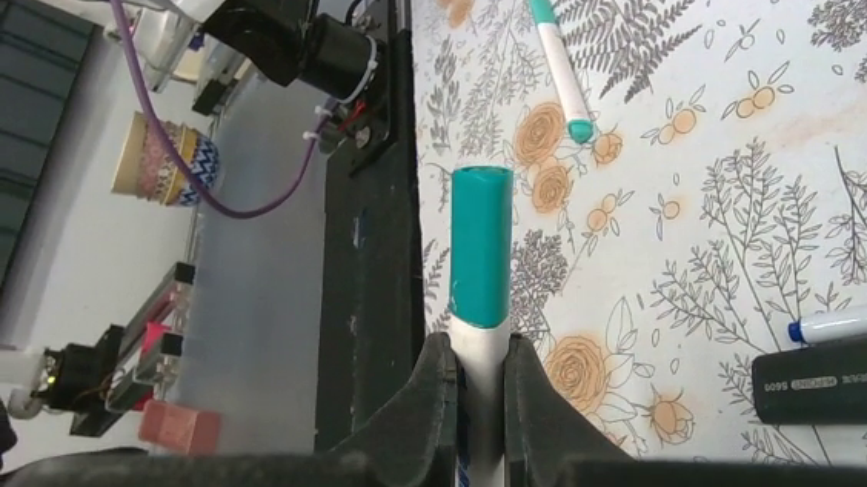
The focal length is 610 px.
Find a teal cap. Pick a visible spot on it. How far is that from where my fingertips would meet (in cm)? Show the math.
Where the fingertips would meet: at (486, 350), depth ≈ 14.9 cm
Teal cap: at (480, 188), depth ≈ 11.5 cm
Forward = object depth - fingertip depth = 11.5 - 14.9 = -3.4 cm
Right of the fingertips ≈ -0.1 cm
Down from the fingertips ≈ -3.5 cm
Distance = √(forward² + right² + down²) = √((-3.4)² + (-0.1)² + (-3.5)²) = 4.9 cm
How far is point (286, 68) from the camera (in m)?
0.494
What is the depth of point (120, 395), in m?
0.894
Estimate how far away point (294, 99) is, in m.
0.721
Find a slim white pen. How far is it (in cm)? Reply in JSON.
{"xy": [849, 326], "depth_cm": 19.4}
